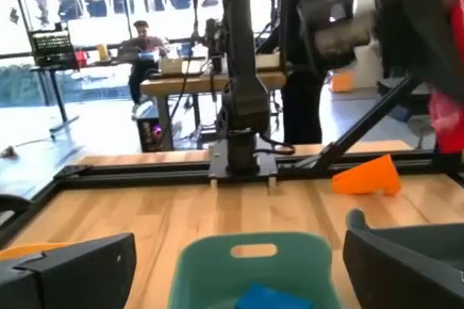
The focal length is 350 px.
the dark teal tray @ (438, 243) lateral offset from jaws ... 10.2 inches right.
gripper-frame up/down to the green tray @ (252, 257) ... 5.5 inches down.
the green tray @ (252, 257) forward separation from the gripper tips along the gripper's pointing direction ... 8.6 inches.
the green tray @ (252, 257) left or right of hand ... Right.
the dark teal tray @ (438, 243) distance to camera ... 15.6 inches.
